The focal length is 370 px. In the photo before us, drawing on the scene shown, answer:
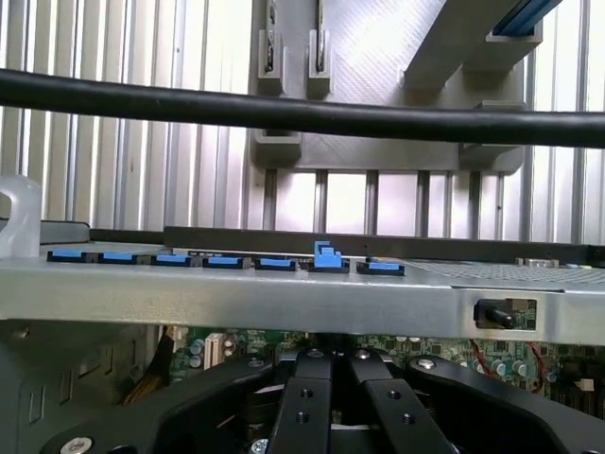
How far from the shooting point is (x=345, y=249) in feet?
0.891

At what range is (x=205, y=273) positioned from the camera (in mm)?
123

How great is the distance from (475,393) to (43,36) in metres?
0.376

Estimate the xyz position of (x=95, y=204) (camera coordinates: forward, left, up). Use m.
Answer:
(0.290, 0.162, 0.021)

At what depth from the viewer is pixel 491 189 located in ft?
0.941

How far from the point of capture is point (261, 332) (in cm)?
26.9

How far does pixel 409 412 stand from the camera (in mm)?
81

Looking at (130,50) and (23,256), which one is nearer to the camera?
(23,256)

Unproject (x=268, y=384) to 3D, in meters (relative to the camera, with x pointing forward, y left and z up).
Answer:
(0.106, 0.009, -0.044)

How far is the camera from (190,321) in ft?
0.385

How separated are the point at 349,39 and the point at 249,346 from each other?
9.55 inches

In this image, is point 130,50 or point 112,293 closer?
point 112,293

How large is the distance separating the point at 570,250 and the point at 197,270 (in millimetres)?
267

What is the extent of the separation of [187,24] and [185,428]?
0.301 meters

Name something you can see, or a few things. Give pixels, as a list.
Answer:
- black cable (283, 112)

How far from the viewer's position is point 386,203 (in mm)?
288

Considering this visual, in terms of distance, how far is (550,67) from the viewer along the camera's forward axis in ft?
0.946

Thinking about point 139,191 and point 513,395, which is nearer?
point 513,395
